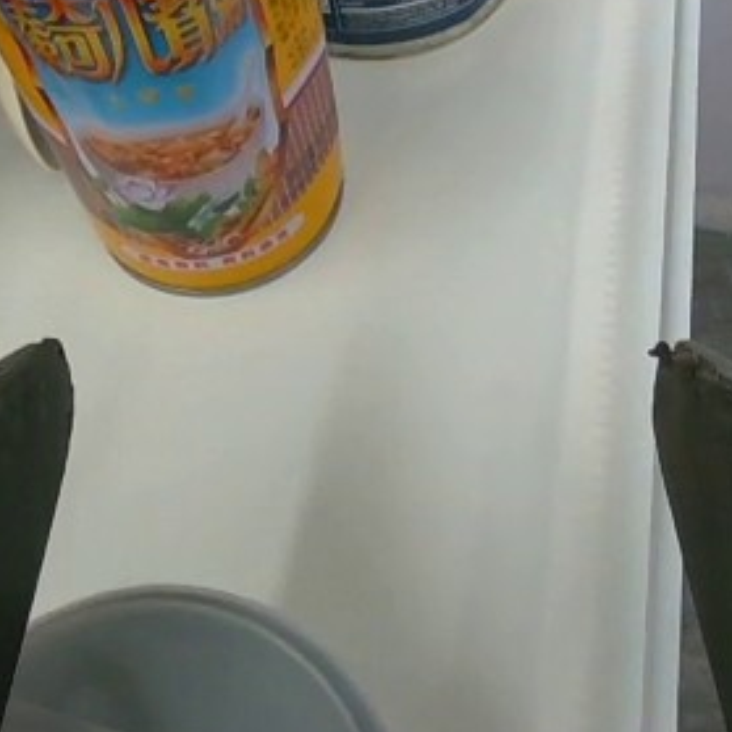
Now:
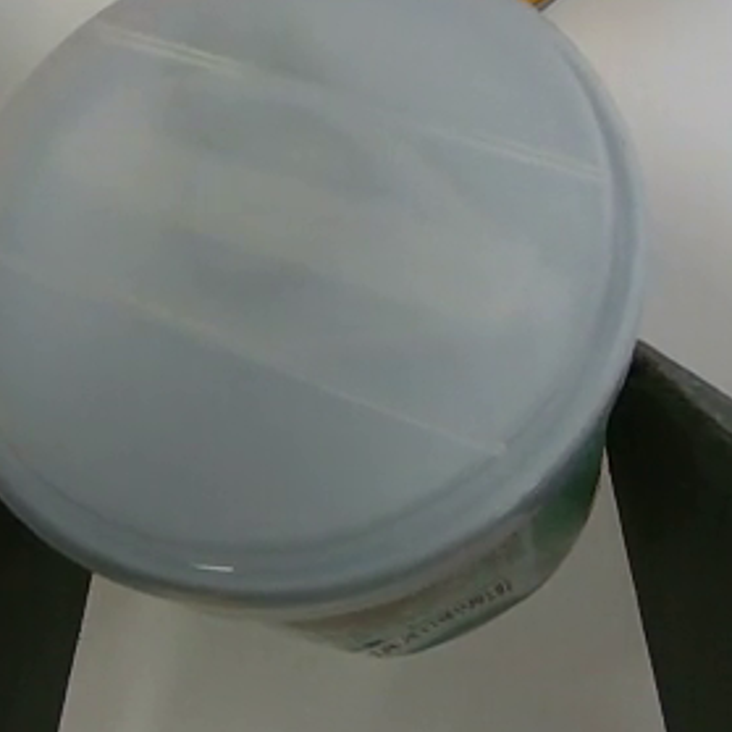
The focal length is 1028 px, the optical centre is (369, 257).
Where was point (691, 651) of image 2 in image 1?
on the gripper
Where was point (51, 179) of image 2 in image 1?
out of view
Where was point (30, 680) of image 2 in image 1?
on the gripper
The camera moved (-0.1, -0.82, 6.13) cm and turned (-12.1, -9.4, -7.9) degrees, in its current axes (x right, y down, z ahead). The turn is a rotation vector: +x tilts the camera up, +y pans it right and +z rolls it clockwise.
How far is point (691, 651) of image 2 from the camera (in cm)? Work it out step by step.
Same point in image 1: it moves with the camera, so can't triangulate
Depth by eye ~ 10.9 cm
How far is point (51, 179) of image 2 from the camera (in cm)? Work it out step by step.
Same point in image 1: out of view, so can't triangulate
Depth by eye ~ 9.9 cm
